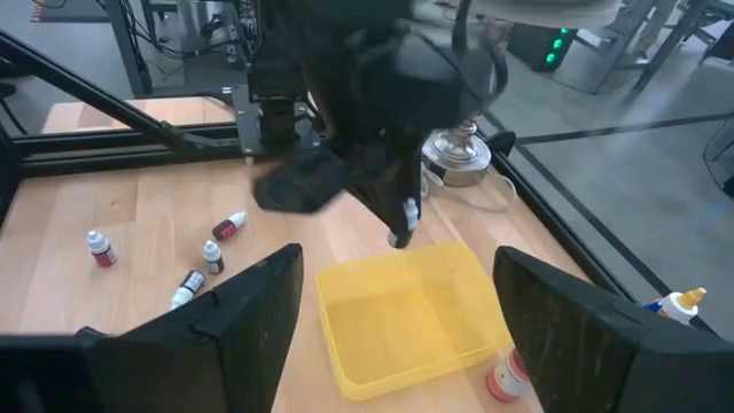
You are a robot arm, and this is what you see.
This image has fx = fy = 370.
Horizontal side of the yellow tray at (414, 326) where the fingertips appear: left
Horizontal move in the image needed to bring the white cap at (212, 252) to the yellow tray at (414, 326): right.
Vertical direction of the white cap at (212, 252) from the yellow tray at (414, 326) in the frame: up
